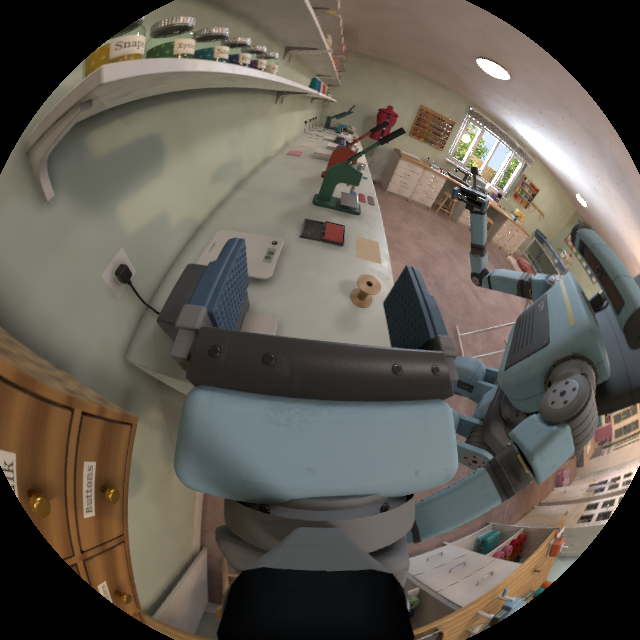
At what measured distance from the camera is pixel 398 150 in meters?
2.675

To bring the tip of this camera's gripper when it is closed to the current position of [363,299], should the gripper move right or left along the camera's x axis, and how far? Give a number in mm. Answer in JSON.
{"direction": "right", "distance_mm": 111}

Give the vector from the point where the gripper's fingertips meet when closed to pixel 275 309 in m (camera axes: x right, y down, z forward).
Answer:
(-0.106, 0.005, 0.358)

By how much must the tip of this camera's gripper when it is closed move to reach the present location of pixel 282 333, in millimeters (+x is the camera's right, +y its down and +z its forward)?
(-84, 59, 331)

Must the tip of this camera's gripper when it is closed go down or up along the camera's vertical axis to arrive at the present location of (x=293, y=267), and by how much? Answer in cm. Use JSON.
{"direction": "up", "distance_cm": 11.5}

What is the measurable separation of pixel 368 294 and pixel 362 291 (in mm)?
19

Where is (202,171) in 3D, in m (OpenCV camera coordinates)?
(-0.367, -0.464, 0.475)

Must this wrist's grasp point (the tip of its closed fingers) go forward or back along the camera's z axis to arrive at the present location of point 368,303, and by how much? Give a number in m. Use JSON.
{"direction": "forward", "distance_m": 0.417}

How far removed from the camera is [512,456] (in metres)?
0.182

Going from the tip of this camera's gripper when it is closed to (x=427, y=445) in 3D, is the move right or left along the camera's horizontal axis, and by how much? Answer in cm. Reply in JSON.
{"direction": "right", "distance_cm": 3.2}

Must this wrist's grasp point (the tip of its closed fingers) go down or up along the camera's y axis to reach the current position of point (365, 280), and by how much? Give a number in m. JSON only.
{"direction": "up", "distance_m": 0.068}

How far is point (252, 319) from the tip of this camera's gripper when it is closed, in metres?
0.355

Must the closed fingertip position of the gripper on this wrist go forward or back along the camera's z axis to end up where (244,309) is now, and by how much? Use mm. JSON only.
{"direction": "forward", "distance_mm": 303}

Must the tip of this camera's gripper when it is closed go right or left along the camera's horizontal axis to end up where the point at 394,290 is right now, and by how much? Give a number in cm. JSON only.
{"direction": "right", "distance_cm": 4.7}

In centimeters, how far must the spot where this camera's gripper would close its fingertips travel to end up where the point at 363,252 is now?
57.9

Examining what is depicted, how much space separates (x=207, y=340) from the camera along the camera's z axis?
0.203 feet

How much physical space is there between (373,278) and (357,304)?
0.257ft

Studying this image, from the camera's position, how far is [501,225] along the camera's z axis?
2928mm

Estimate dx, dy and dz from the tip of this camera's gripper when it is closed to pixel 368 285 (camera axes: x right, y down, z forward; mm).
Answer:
(120, -58, 392)
